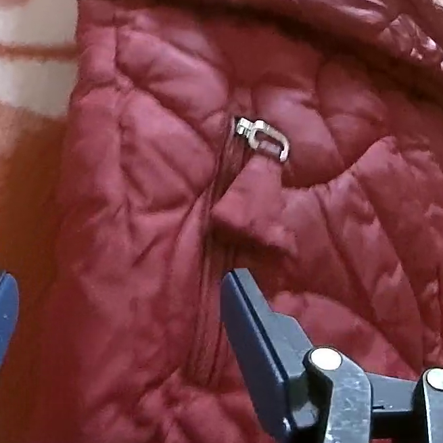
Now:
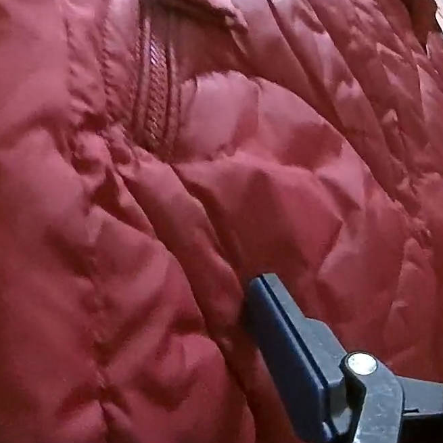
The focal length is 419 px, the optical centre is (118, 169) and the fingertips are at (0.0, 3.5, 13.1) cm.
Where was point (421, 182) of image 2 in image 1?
out of view
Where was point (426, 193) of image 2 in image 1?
out of view
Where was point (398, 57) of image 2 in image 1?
out of view
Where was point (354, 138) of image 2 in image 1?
[388, 329]
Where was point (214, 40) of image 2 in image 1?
[266, 267]
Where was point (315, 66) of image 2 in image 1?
[358, 269]
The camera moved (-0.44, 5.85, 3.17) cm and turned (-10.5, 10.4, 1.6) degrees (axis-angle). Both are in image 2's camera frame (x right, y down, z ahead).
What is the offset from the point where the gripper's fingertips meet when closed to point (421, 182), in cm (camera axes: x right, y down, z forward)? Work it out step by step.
In image 1: out of view, so can't triangulate
Estimated depth: about 20.1 cm
Right of the camera: about 18.0 cm
Down from the camera: about 0.8 cm
Offset = (right, down, depth) - fingertips = (18.0, 0.8, 20.1) - (0.0, 3.5, 13.1) = (18.0, -2.7, 7.0) cm
Would closing now pinch that exact spot? no
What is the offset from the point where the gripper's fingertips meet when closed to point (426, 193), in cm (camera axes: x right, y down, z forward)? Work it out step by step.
In image 1: out of view, so can't triangulate
Estimated depth: about 19.9 cm
Right of the camera: about 18.3 cm
Down from the camera: about 1.4 cm
Offset = (right, down, depth) - fingertips = (18.3, 1.4, 19.9) - (0.0, 3.5, 13.1) = (18.3, -2.1, 6.8) cm
Would closing now pinch that exact spot? no
